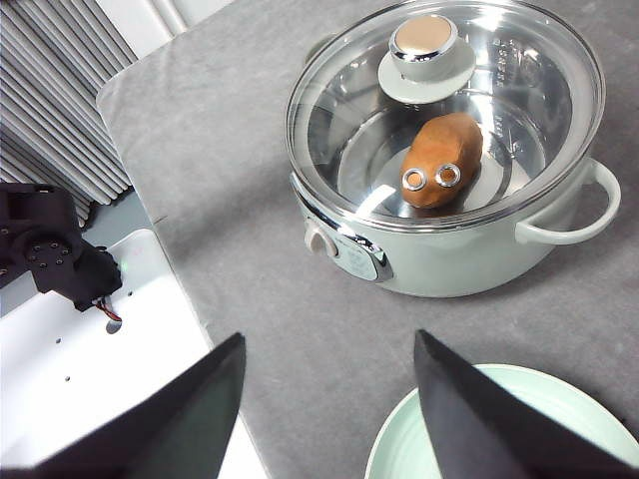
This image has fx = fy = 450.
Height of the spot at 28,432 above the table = 0.0 cm
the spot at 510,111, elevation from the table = 6.1 cm
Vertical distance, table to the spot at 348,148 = 5.1 cm
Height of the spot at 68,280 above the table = 5.5 cm
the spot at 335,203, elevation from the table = 12.8 cm
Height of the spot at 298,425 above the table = 0.0 cm
